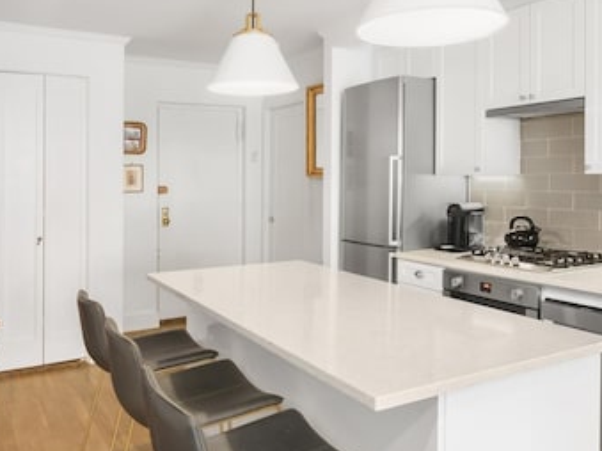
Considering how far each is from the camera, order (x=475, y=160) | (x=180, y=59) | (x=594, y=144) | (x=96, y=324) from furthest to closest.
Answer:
(x=180, y=59) > (x=475, y=160) > (x=594, y=144) > (x=96, y=324)

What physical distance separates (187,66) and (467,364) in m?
4.64

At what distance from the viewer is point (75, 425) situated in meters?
3.37

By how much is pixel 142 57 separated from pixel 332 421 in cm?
421

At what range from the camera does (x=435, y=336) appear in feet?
5.70

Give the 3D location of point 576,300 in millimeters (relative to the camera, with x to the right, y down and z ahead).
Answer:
(1202, 326, 2593)

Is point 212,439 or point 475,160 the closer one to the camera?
point 212,439

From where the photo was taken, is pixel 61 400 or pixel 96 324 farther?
pixel 61 400

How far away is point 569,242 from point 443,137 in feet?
3.17

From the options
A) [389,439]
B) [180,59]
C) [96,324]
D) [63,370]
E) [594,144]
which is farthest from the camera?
[180,59]

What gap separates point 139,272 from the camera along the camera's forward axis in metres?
5.42

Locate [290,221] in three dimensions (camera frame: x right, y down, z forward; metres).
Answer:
(-0.10, -0.05, 5.53)

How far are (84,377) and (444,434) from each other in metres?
3.37

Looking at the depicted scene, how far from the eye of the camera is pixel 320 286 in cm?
251

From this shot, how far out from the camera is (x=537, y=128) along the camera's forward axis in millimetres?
3422

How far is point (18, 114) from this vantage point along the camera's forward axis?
419 cm

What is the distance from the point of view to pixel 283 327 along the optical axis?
183 centimetres

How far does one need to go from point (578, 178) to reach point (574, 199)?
12 cm

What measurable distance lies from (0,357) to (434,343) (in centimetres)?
363

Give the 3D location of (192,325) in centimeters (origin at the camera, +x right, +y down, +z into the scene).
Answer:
(-52, 48, 286)

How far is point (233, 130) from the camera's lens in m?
5.75

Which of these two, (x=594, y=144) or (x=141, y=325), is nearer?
(x=594, y=144)

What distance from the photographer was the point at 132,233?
17.5 ft
